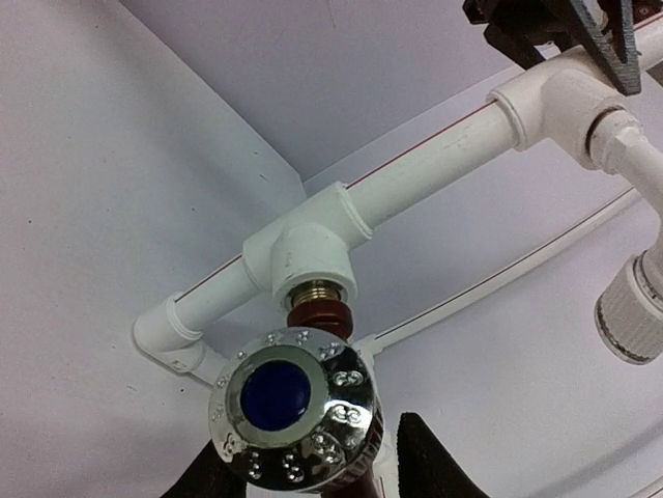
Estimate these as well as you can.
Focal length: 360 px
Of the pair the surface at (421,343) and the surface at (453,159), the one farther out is the surface at (421,343).
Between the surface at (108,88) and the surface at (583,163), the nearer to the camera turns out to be the surface at (583,163).
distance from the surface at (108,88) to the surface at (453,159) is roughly 0.360 m
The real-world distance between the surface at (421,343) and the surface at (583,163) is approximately 0.530 m.
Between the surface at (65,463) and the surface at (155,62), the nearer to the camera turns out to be the surface at (65,463).
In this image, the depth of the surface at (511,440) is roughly 0.466 m.
